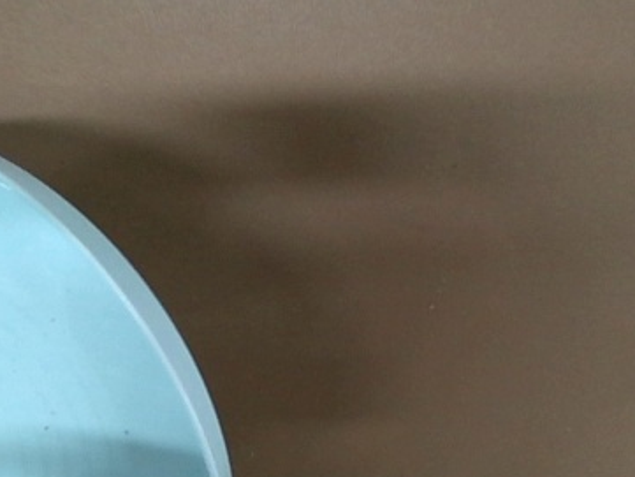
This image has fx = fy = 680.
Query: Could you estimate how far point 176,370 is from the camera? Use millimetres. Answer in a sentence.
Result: It's 141 mm away.
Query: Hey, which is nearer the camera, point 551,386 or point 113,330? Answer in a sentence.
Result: That's point 113,330.
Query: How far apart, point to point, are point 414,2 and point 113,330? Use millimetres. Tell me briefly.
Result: Roughly 138 mm.
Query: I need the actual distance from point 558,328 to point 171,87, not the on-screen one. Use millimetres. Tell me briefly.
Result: Around 161 mm, point to point.
